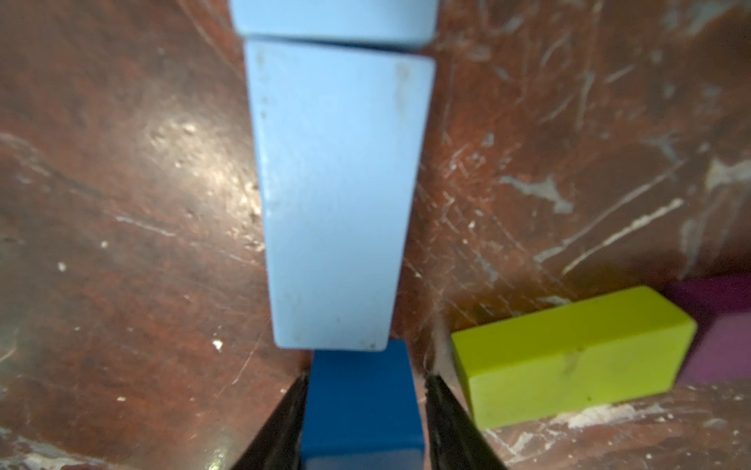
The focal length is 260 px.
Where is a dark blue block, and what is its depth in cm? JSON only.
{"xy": [361, 406], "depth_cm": 6.8}
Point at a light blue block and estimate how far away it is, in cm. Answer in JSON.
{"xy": [333, 195], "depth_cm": 4.9}
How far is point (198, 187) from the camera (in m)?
0.063
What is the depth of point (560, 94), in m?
0.056
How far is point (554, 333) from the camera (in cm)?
7.6
